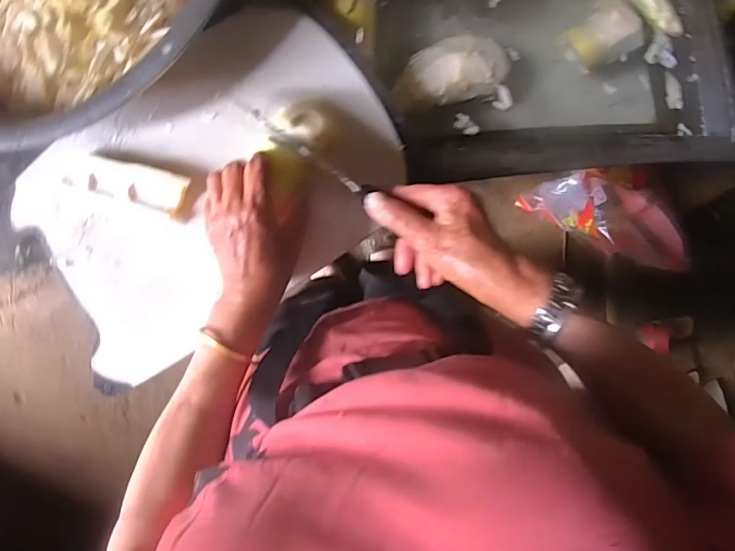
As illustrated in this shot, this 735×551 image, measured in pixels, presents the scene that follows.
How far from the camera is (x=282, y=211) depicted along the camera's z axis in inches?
17.76

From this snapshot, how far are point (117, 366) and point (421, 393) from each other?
0.372 m

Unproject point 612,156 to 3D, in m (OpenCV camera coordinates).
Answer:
(0.278, -0.141, 0.542)

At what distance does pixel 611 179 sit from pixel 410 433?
0.962 metres

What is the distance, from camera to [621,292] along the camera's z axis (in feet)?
4.406

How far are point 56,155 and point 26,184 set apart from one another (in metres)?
0.047

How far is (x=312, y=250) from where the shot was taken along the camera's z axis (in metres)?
0.533

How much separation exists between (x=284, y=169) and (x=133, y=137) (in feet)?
0.584

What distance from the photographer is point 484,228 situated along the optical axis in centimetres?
39.0

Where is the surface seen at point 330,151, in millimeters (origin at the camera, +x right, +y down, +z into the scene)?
(-34, -120, 498)

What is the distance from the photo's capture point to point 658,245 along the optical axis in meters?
0.975

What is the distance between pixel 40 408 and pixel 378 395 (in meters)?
1.451

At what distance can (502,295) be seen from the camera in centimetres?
37.0

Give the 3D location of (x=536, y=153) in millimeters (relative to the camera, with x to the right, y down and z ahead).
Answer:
(186, -137, 548)

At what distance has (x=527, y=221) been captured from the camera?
1278 mm

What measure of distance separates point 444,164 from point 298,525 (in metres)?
0.436

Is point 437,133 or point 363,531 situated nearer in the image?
point 363,531

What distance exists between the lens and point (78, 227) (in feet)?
1.595

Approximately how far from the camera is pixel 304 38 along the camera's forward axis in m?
0.492
